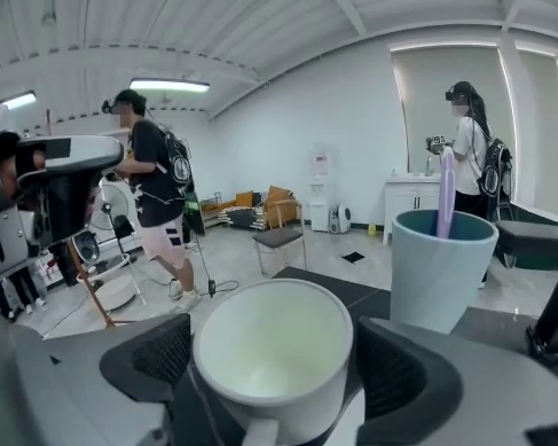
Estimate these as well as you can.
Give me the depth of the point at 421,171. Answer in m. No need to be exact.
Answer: 2.06 metres
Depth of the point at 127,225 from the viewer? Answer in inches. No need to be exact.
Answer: 111 inches
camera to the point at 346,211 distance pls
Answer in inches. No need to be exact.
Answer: 107 inches
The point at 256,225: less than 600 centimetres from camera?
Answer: yes
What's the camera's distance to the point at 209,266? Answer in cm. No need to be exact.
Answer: 229 centimetres
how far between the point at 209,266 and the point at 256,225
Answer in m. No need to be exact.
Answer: 1.39 metres
